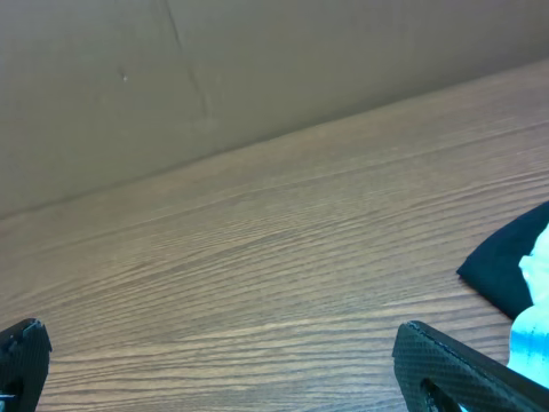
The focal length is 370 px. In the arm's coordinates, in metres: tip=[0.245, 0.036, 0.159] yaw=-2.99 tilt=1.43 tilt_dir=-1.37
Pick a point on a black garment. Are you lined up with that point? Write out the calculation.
Black garment: at (490, 270)
Where the gripper would land if it went straight down: below the image
Gap right in the image ≈ 0.147 m
Gap up in the image ≈ 0.135 m
Image right, in the arm's axes = (cos(yaw), sin(yaw)) = (cos(-2.99), sin(-2.99)) = (-0.989, -0.151)
Image up, in the arm's axes = (-sin(yaw), cos(yaw)) = (0.151, -0.989)
Move = gap right × image right + gap up × image up = 0.147 × (-0.989, -0.151) + 0.135 × (0.151, -0.989) = (-0.125, -0.156) m
Target = tip + move = (0.245, 0.036) + (-0.125, -0.156) = (0.120, -0.120) m
Distance to move = √((-0.125)² + (-0.156)²) = 0.200 m
Lined up (within 0.02 m)? 0.200 ≥ 0.02, so no
